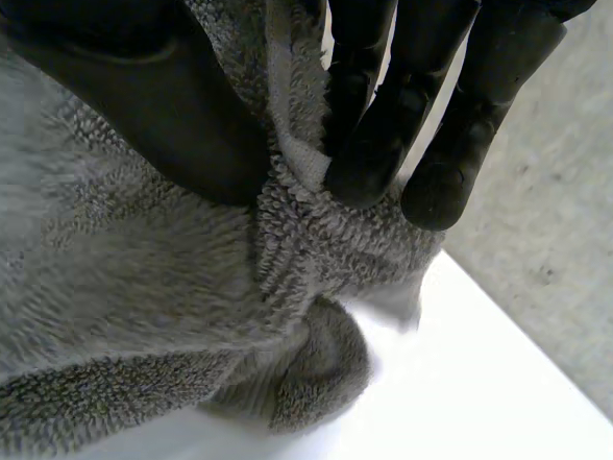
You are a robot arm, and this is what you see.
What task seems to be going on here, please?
Gripping or handling a towel
distance camera the point at (558,193)
Reply in plain English.
In this image, the depth of the point at (558,193) is roughly 50.6 cm.
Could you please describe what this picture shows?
Black robotic fingers are holding a fuzzy grey cloth, which looks like a towel, above a plain white surface with a speckled greyish area beside it.
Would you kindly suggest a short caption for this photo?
Robotic hand grasping grey towel
What is the distance between the camera and the surface at (589,127)? Reply in plain English.
Seen from the camera, the surface at (589,127) lies at a depth of 48.4 cm.
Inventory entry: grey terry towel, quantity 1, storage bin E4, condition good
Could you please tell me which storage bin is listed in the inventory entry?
The listed storage bin is E4.
Can you tell how far the surface at (459,264) is from the camera? Reply in plain English.
The camera's distance to the surface at (459,264) comes out to 58.5 cm.
